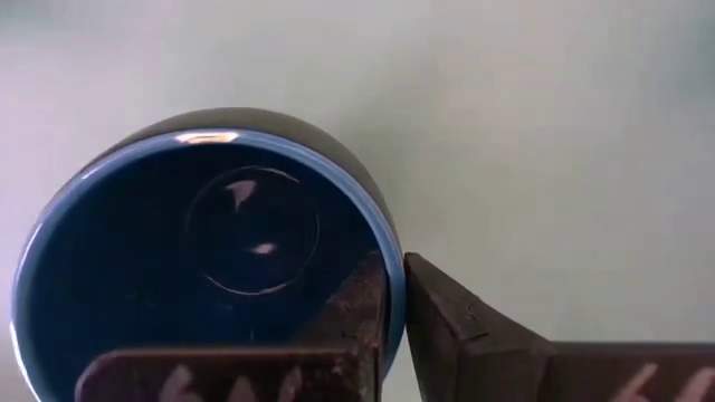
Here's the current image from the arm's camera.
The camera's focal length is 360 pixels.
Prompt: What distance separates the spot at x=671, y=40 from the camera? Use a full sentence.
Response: The camera is separated from the spot at x=671, y=40 by 16.6 cm.

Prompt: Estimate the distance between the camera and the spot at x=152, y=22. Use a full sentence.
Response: The picture puts the spot at x=152, y=22 at a depth of 16.3 cm.

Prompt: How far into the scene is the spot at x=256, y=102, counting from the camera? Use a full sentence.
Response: Seen from the camera, the spot at x=256, y=102 lies at a depth of 17.2 cm.

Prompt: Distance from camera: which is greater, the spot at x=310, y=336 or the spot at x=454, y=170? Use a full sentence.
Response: Comparing the spot at x=310, y=336 with the spot at x=454, y=170, the object at greater depth is the spot at x=454, y=170.

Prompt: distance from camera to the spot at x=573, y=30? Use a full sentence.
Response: Seen from the camera, the spot at x=573, y=30 lies at a depth of 16.4 cm.

